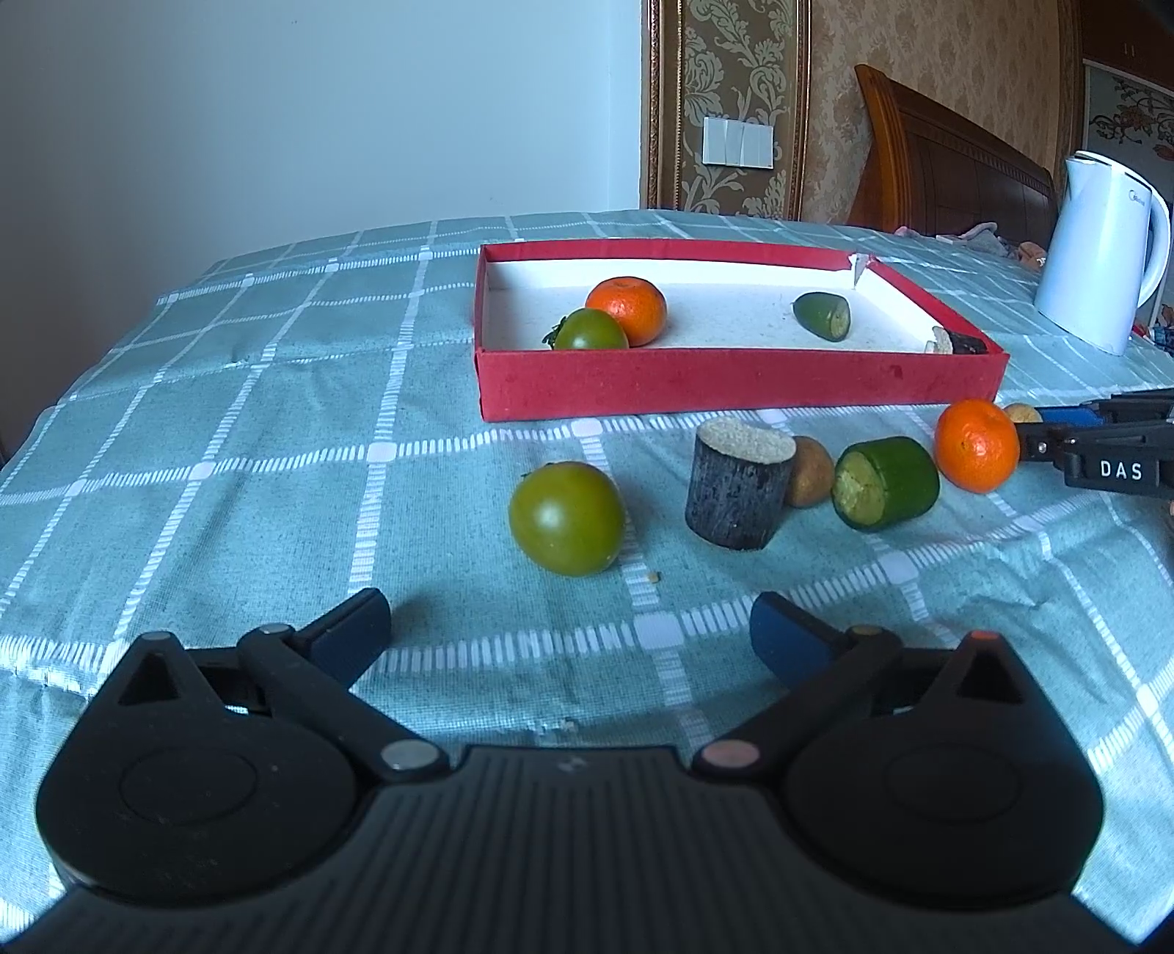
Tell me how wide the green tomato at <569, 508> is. ~3.4 centimeters
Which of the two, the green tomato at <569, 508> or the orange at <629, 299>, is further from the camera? The orange
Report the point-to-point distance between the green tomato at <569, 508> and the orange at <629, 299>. ~16.2 centimeters
